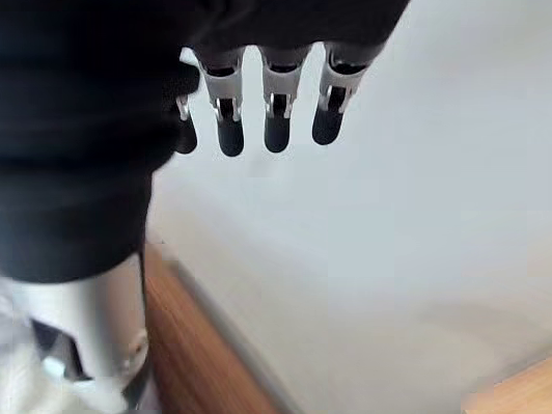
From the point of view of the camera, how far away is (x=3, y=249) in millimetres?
70

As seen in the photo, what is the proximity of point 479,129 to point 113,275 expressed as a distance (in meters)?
0.425

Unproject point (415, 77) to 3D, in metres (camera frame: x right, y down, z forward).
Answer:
(0.168, -0.157, 0.418)

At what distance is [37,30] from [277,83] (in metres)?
0.130

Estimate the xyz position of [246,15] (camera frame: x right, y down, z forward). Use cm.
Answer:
(-0.7, -4.2, 7.2)

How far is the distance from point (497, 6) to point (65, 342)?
0.526m

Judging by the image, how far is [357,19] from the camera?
84 mm

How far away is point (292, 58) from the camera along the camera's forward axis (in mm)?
139

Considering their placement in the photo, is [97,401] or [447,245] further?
[447,245]

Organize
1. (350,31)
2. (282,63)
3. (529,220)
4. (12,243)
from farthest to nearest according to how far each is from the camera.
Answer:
(529,220)
(282,63)
(350,31)
(12,243)

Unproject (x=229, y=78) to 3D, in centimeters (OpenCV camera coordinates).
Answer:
(-2.2, -6.2, 15.6)

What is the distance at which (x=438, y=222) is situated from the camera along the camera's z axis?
1.308ft

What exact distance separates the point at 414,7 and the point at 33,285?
1.623 feet

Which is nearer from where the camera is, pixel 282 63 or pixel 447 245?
pixel 282 63

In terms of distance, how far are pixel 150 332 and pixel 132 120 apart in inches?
14.54

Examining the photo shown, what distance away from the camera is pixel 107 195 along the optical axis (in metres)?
0.064

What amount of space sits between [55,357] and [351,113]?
41.7 centimetres

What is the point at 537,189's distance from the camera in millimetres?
376

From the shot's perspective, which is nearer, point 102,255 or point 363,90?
point 102,255

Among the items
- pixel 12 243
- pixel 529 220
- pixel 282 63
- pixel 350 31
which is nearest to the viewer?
pixel 12 243

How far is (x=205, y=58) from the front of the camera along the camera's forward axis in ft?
0.439

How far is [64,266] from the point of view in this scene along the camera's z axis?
8.0 cm

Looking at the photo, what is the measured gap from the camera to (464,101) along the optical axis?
40.2cm
